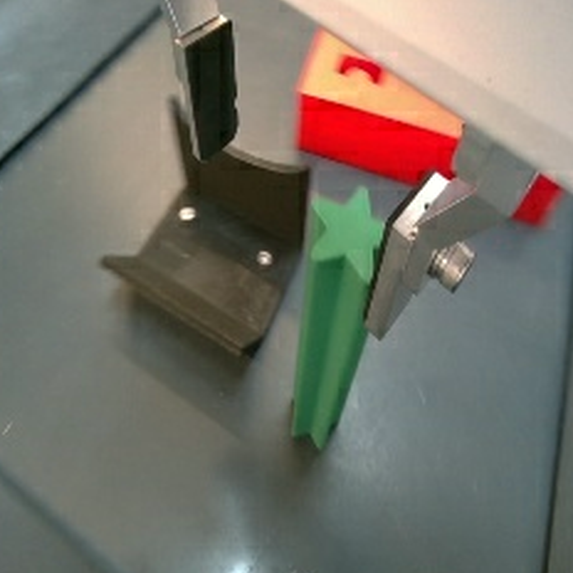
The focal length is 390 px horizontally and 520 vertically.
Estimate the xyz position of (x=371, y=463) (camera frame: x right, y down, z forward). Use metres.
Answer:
(0.057, 0.089, 0.259)

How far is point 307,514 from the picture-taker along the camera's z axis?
24.4 centimetres

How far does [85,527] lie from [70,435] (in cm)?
4.8

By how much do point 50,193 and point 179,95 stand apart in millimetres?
152

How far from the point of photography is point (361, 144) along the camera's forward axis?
14.03 inches

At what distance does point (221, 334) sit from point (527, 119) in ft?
0.687

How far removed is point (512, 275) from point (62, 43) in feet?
1.557

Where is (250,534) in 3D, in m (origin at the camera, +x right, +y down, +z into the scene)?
(-0.022, 0.116, 0.237)

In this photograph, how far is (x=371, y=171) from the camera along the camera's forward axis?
0.371 meters

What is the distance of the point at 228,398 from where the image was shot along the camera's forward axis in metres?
0.273

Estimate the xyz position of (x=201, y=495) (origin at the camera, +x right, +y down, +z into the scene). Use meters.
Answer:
(-0.055, 0.101, 0.245)

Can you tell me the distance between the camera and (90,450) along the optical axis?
0.254 meters

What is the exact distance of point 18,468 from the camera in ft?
0.809

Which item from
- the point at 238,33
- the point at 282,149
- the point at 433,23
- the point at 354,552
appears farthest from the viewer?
the point at 238,33

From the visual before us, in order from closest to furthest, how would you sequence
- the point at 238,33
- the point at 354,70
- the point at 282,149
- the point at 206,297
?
the point at 206,297, the point at 354,70, the point at 282,149, the point at 238,33

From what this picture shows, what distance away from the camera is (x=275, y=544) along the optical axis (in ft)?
0.773

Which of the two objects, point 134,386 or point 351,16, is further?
point 134,386

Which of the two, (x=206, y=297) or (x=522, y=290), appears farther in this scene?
(x=522, y=290)

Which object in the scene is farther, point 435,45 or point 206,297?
point 206,297

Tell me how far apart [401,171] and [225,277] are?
17.9 centimetres

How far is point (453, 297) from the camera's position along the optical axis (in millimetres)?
317

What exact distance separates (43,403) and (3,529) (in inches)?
2.64

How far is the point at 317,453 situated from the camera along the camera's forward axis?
26.0 centimetres
